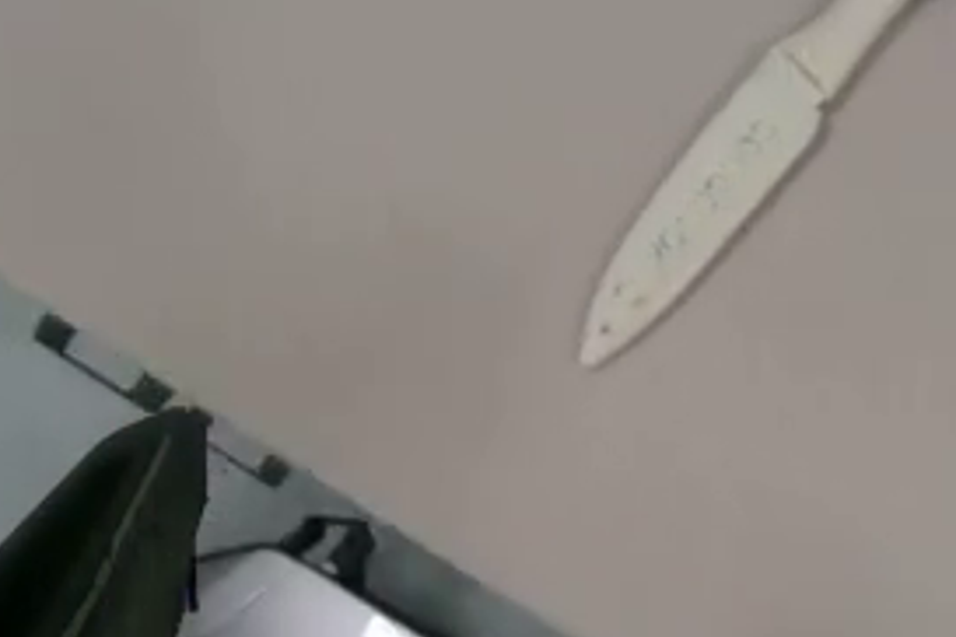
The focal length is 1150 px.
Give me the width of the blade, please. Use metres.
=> Just about 0.027 m.
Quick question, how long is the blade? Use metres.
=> Somewhere around 0.112 m.
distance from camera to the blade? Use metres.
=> 0.353 m from the camera.
